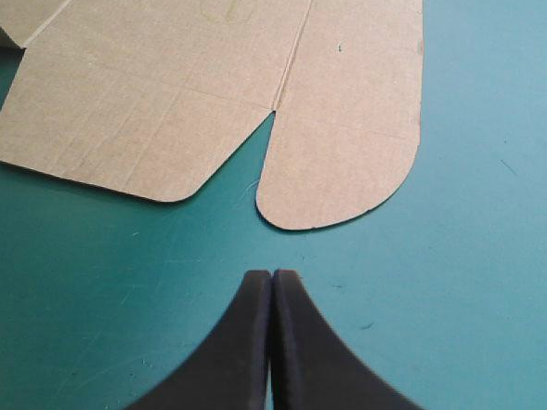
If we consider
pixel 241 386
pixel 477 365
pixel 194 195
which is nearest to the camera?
pixel 241 386

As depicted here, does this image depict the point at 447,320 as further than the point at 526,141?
No

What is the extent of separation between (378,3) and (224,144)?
223 mm

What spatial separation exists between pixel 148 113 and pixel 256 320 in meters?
0.237

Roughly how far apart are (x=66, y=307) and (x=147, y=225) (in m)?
0.056

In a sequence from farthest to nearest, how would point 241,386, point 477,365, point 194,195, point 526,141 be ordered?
point 526,141 > point 194,195 > point 477,365 > point 241,386

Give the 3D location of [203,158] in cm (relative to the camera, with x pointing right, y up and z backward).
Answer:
(-4.3, 2.9, -28.2)

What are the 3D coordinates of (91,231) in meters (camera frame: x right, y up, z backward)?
(-0.097, -0.014, -0.245)

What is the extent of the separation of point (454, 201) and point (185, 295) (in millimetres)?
168

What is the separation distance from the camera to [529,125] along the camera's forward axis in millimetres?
327

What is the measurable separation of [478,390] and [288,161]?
0.513ft

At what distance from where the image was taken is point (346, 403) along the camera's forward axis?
6.7cm

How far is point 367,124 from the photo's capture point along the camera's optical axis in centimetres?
31.4

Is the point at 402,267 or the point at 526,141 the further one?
the point at 526,141

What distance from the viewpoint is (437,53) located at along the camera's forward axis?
370 millimetres

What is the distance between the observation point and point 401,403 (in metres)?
0.068

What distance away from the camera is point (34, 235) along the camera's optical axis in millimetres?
241

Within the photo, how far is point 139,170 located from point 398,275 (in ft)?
0.520

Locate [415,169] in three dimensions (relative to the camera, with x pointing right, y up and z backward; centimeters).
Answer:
(9.0, 2.3, -29.3)

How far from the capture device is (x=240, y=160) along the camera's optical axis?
28.4 cm

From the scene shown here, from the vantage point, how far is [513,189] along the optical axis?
0.954ft

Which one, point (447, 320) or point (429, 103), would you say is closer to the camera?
point (447, 320)

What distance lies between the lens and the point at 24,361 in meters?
0.205
